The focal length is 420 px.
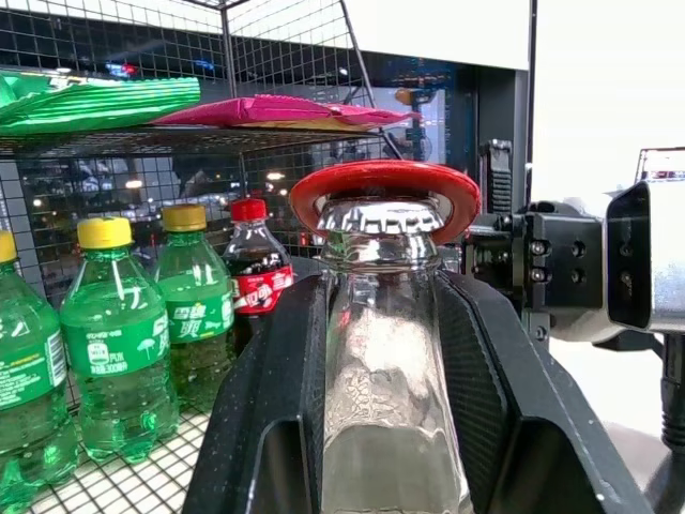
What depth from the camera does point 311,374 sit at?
0.063 metres

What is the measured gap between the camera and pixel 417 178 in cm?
8.9

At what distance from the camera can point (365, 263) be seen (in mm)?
86

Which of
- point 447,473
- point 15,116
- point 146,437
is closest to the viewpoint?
point 447,473

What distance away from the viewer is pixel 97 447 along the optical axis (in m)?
0.270

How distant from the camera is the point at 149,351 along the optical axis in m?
0.268

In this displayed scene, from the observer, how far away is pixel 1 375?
215mm

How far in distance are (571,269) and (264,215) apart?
260 millimetres

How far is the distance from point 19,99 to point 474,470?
0.541 ft

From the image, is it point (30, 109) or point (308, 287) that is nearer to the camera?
point (308, 287)

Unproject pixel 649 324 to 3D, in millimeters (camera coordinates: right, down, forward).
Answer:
(90, 20, 124)

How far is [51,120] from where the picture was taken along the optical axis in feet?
0.470

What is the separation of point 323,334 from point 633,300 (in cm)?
10.8

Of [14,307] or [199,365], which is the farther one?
[199,365]

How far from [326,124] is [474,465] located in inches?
8.87

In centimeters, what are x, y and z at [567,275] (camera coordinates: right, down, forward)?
(8.0, 0.6, 15.0)

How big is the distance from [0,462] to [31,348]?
60 mm

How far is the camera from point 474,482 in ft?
0.224

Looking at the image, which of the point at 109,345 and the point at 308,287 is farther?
the point at 109,345

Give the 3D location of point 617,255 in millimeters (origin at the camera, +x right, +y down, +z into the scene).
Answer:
(91, -1, 140)

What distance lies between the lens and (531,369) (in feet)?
0.203

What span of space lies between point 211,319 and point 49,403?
108 millimetres

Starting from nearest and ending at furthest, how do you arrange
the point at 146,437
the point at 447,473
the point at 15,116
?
the point at 447,473
the point at 15,116
the point at 146,437
